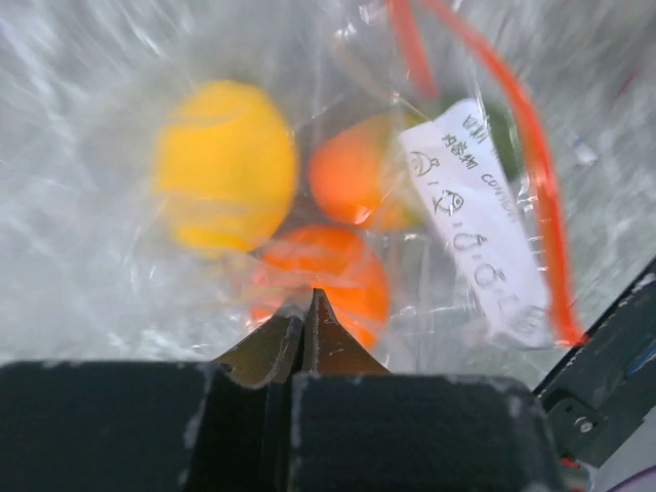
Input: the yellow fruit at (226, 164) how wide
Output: 7.9 cm
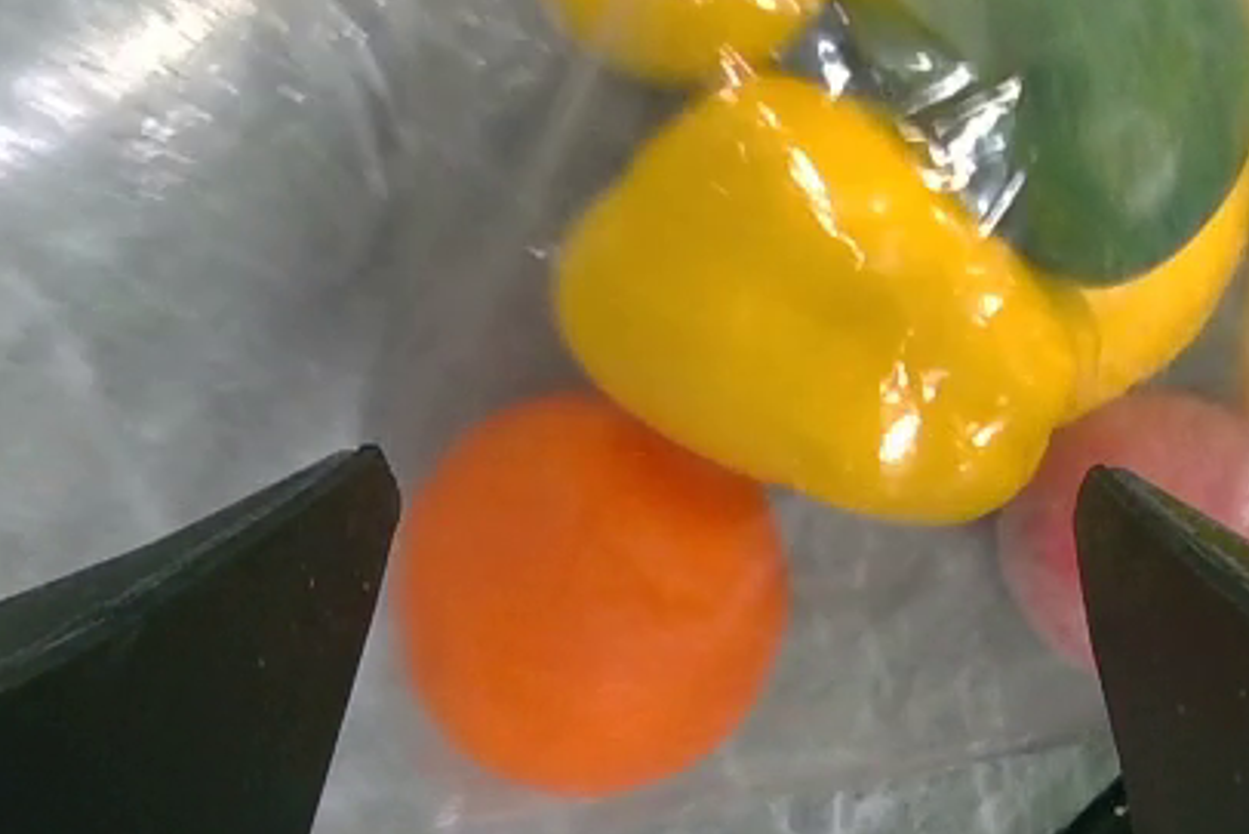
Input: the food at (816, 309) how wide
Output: 6.2 cm
